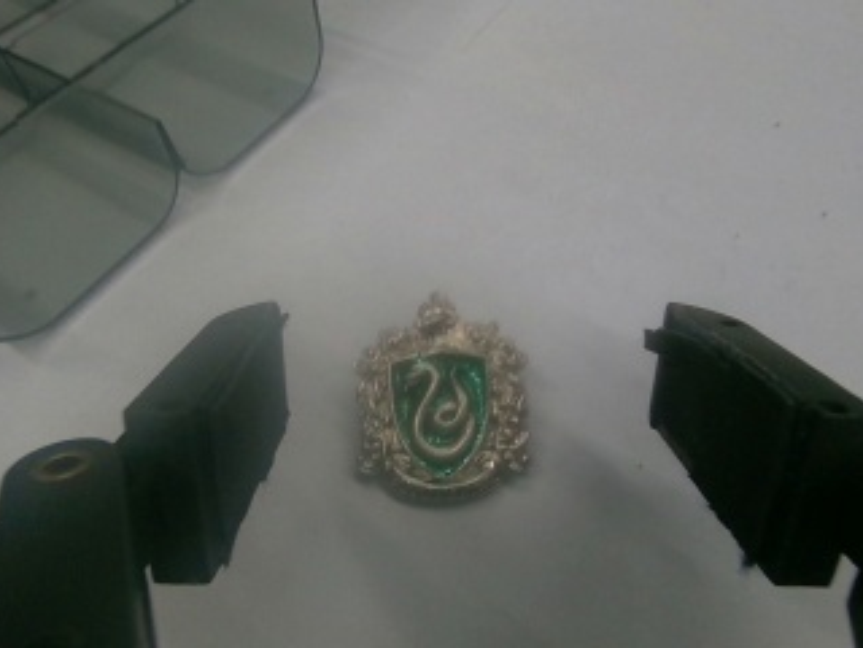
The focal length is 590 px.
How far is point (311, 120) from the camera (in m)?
0.17
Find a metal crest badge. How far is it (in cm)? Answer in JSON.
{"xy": [440, 398], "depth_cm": 11.8}
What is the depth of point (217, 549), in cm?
6.6
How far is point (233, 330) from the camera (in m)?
0.09
